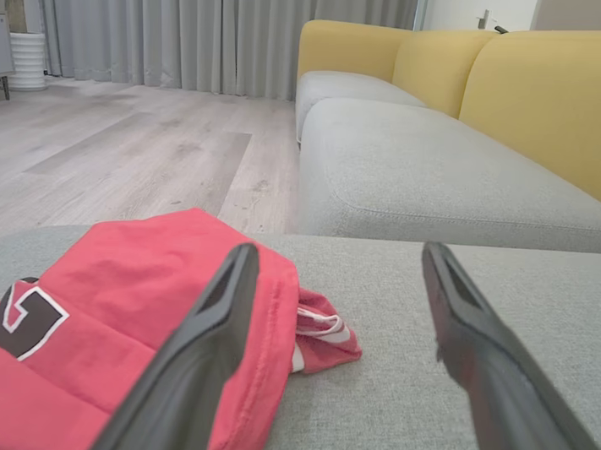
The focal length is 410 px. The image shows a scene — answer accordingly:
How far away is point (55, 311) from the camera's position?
0.777ft

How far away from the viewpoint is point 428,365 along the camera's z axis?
0.260 metres

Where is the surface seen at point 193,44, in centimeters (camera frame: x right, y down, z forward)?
(-84.6, -145.4, 338.3)

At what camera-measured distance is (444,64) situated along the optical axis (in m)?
1.739

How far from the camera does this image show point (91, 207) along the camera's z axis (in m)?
1.319

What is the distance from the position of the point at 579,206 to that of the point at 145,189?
1.300 meters

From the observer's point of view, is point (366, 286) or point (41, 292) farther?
point (366, 286)

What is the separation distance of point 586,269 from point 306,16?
3.403 metres

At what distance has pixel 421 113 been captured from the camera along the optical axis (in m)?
1.359

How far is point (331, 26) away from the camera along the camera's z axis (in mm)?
2732

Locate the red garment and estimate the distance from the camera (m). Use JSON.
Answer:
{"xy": [133, 296], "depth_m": 0.252}

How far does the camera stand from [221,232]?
28.9 cm

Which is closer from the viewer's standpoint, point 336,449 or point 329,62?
point 336,449

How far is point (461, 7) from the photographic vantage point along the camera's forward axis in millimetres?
2378

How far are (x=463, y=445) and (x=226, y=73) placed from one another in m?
3.619

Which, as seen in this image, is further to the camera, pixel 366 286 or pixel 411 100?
pixel 411 100

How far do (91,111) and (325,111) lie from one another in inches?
68.85

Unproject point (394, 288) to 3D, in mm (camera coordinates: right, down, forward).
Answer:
(80, 54, 344)
